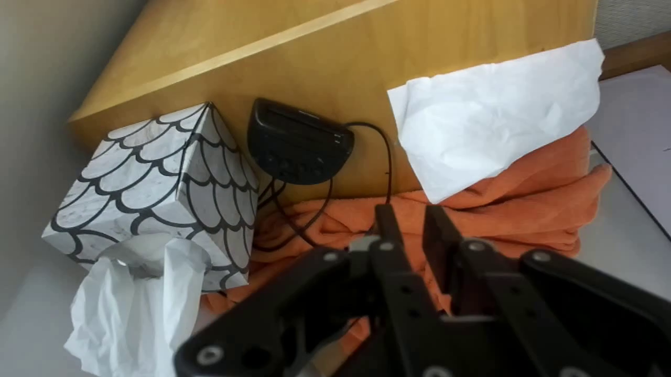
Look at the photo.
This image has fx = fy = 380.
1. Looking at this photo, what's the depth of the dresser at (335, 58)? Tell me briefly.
Roughly 13.1 inches.
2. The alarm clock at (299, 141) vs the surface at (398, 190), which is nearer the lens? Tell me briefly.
The alarm clock at (299, 141) is closest.
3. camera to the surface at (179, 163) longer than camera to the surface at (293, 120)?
no
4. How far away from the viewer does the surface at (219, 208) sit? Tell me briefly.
12.2 inches.
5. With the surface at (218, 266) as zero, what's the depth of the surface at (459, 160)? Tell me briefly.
2.6 inches, approximately.
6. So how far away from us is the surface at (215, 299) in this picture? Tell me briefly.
16.0 inches.
